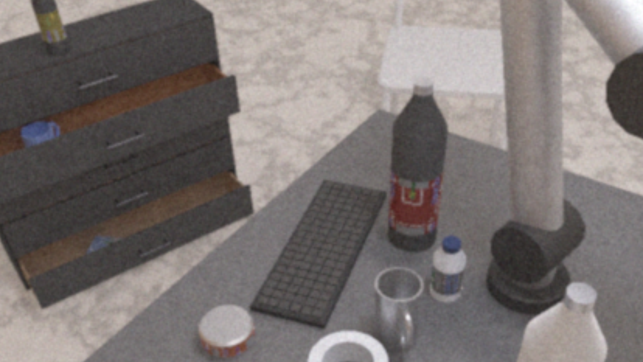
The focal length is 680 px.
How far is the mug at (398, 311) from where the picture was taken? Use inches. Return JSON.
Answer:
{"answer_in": 38.1}
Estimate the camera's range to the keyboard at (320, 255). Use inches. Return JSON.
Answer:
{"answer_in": 46.4}
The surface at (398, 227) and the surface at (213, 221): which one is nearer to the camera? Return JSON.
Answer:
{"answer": "surface at (398, 227)"}
